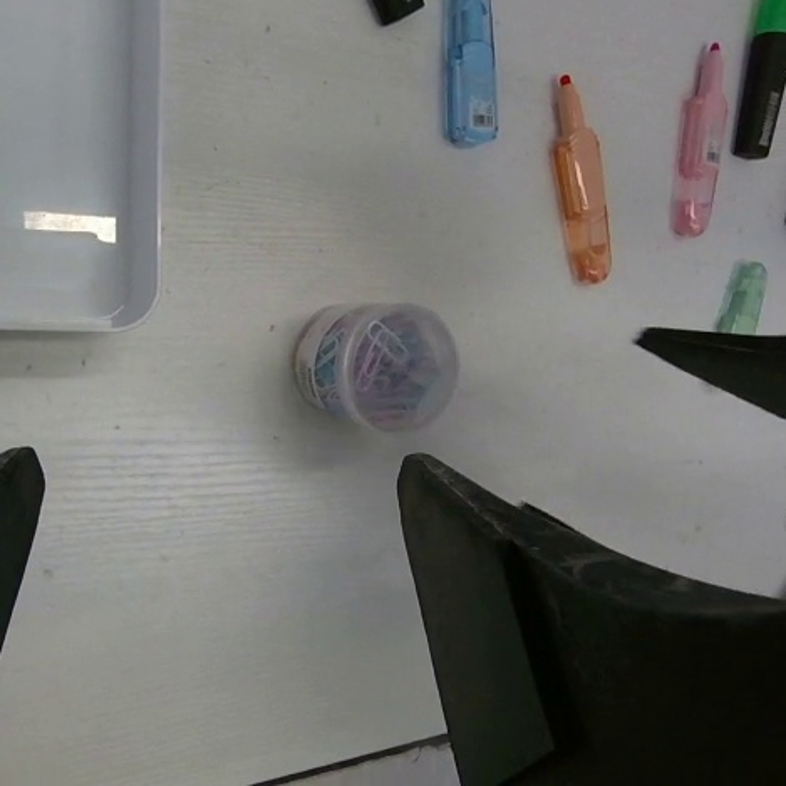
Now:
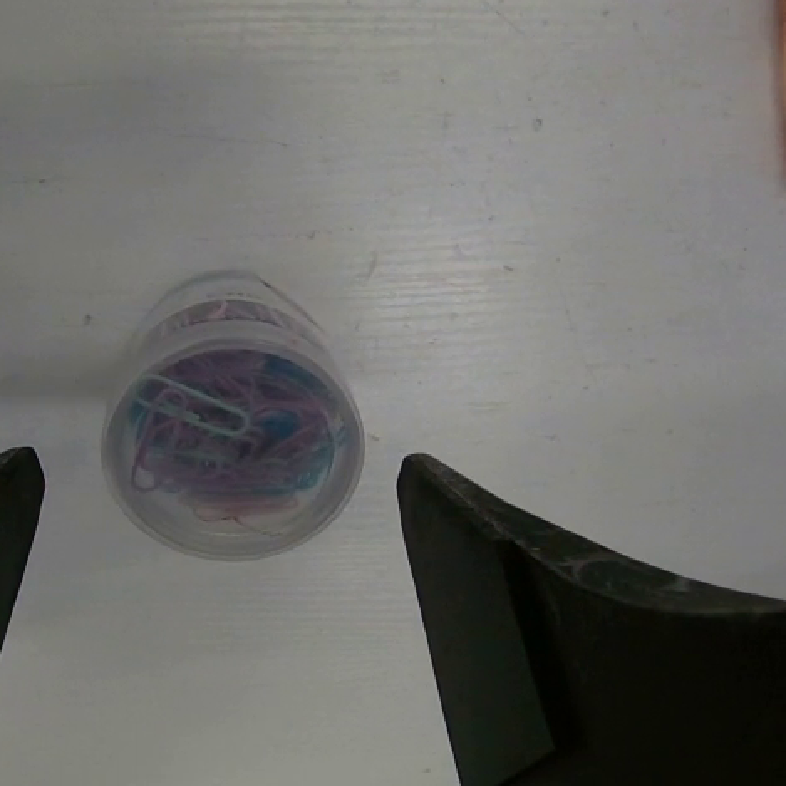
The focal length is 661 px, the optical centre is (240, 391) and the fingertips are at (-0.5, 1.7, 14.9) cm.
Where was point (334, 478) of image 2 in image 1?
[439, 393]
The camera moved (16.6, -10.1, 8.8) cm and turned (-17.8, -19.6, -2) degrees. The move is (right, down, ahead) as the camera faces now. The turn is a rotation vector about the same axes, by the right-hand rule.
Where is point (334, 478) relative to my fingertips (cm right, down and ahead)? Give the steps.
Match in image 1: (439, 393)
Lens distortion: small
With the camera's turn undone = (439, 393) rotated by (17.8, 19.6, 2) degrees = (752, 172)
Shift in x = 752 − 334 = 418 px
Pixels from centre = 752 − 240 = 512 px
Depth = (focal length × move right − pixels from centre × move ahead) ÷ shift = (661 × 16.6 − 512 × 8.8) ÷ 418 = (10972.6 − 4505.6) ÷ 418 = 6467 ÷ 418 = 15.5 cm
Right of the camera = (x − centre x) × depth ÷ focal length = (334 − 240) × 15.5 ÷ 661 = 2.2 cm
Down from the camera = (y − centre y) × depth ÷ focal length = (478 − 391) × 15.5 ÷ 661 = 2.0 cm
Offset = (right, down, depth) − fingertips = (2.2, 2.0, 15.5) − (-0.5, 1.7, 14.9) = (2.7, 0.3, 0.6) cm
Between the fingers? maybe
